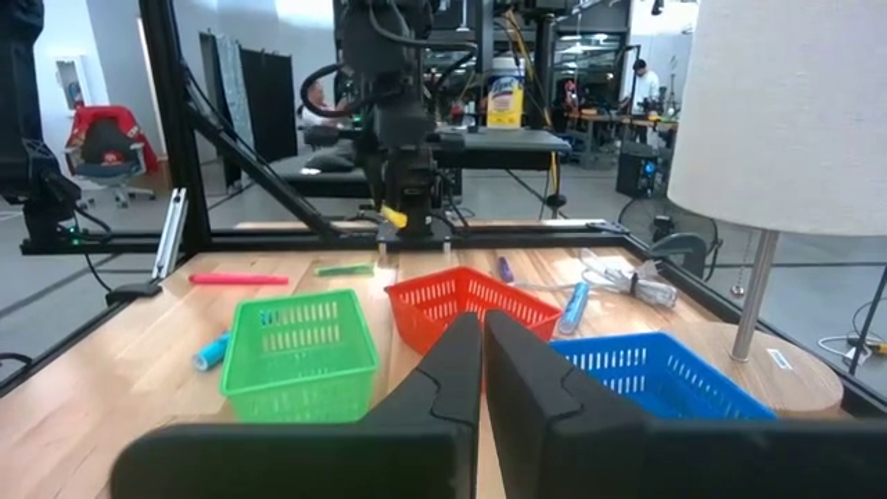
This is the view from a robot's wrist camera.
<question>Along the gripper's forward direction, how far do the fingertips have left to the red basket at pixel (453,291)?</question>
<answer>Around 376 mm.</answer>
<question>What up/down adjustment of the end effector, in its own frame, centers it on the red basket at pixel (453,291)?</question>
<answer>Down by 169 mm.</answer>
